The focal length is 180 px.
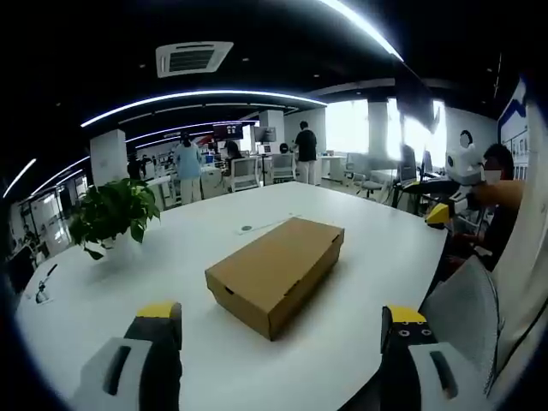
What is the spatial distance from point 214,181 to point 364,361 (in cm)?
317.7

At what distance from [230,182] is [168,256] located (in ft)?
7.726

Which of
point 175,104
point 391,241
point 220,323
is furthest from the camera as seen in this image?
point 175,104

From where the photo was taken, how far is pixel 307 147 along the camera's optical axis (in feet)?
11.216

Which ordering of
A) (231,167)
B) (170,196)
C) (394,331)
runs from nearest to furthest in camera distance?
1. (394,331)
2. (231,167)
3. (170,196)

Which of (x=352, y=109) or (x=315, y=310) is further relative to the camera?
(x=352, y=109)

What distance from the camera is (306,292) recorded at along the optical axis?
324 millimetres

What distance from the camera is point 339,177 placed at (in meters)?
4.479

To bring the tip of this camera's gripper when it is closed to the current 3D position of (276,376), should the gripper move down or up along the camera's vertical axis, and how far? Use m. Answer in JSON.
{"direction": "down", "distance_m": 0.179}

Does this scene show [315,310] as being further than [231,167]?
No

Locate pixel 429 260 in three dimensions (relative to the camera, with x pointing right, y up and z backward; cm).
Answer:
(44.6, -11.5, -40.5)

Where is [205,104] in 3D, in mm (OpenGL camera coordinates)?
(-2160, 3318, -3889)

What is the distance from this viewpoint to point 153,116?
3514 millimetres

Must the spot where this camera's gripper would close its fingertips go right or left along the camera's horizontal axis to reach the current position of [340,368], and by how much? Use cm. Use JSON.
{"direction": "right", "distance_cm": 9.1}

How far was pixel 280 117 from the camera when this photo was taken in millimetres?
5610

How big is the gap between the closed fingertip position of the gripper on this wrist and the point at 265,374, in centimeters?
19.5

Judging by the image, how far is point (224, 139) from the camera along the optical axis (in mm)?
2940

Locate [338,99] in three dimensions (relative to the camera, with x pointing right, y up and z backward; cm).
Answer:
(161.2, 354.0, -411.9)

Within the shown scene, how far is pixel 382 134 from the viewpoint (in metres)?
3.574

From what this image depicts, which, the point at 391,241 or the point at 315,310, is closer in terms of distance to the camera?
the point at 315,310

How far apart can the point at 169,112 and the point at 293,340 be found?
588.8 centimetres

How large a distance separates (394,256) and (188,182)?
2.837 m

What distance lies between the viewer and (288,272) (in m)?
0.296

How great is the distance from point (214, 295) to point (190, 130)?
22.142 ft

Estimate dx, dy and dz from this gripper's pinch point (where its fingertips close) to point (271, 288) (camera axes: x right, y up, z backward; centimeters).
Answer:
(-1.5, -5.0, -13.7)

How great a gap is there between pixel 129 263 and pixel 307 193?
0.992 meters

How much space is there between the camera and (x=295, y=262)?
0.321 m
